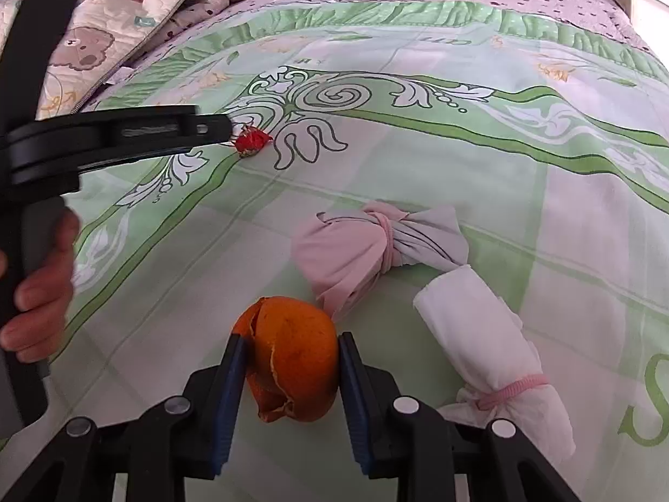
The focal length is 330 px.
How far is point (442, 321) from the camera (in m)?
0.108
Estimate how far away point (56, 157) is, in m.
0.091
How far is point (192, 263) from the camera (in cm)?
20.7
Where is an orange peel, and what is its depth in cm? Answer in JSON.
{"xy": [293, 367], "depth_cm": 10.5}
